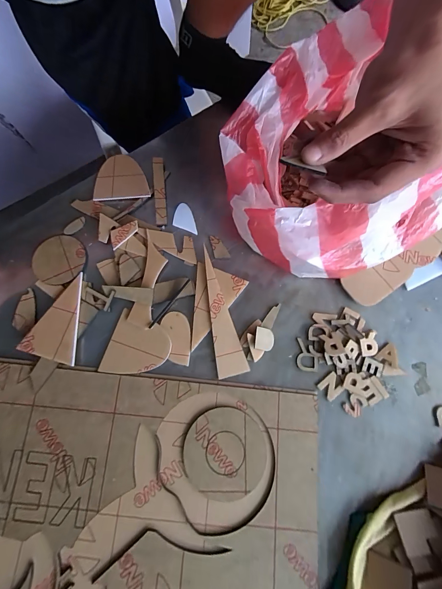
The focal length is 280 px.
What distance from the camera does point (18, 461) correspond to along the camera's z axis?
34.1 cm

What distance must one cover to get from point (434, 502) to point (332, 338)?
198mm

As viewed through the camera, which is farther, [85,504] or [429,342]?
[429,342]

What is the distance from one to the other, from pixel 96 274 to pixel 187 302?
135mm

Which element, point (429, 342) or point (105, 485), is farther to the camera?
point (429, 342)

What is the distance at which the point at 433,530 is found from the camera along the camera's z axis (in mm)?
339

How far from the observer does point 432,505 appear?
34.5cm

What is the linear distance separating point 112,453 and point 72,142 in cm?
118.7

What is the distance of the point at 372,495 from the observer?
1.184 ft

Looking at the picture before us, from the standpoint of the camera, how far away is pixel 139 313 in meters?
0.375

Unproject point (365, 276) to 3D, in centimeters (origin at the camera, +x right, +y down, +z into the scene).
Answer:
(19.5, -2.7, 38.7)

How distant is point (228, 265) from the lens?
1.300ft

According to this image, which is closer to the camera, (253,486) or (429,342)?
(253,486)

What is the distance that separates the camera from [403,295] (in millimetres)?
397

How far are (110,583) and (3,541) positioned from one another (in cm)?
12.5

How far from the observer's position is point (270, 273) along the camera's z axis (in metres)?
0.400

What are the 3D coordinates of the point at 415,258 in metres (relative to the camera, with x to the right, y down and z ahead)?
(0.267, -0.053, 0.394)

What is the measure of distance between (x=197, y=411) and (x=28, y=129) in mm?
1186

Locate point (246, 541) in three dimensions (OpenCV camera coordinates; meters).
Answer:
(0.027, 0.268, 0.342)

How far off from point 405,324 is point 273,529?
29.5 cm

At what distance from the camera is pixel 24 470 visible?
1.117ft
